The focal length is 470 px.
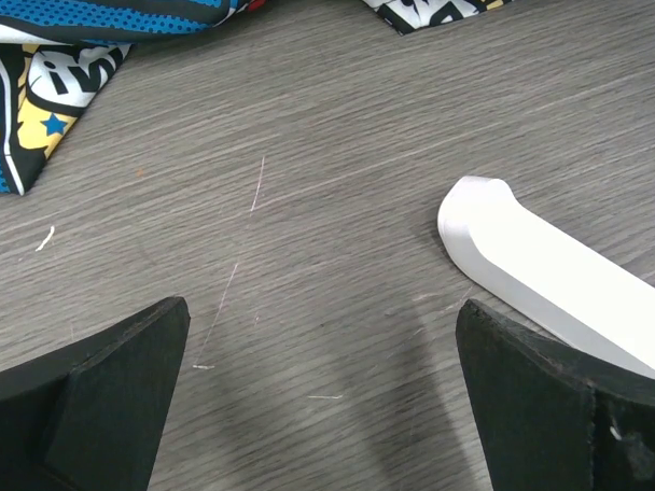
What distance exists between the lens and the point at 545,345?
0.102 m

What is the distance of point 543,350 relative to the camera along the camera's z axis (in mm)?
98

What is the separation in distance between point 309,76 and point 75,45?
4.31 inches

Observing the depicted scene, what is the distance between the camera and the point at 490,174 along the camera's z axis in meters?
0.212

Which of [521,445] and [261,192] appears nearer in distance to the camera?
[521,445]

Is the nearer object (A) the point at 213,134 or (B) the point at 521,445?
(B) the point at 521,445

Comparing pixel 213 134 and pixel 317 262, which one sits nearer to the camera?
pixel 317 262

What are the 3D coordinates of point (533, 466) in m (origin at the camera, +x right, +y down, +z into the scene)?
(0.042, 0.045, 0.094)

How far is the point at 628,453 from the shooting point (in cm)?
6.4

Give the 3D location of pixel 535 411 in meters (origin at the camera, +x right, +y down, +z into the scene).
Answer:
(0.042, 0.034, 0.093)

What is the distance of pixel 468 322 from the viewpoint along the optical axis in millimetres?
138

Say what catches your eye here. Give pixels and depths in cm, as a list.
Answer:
- white rounded bar (566, 291): 17.1 cm

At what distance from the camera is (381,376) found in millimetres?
176

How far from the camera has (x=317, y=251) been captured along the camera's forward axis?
0.197 metres

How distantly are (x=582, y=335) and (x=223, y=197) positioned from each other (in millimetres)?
155

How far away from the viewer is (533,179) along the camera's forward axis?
21.1 centimetres

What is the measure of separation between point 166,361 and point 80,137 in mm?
140

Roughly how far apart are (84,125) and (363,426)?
0.610 ft
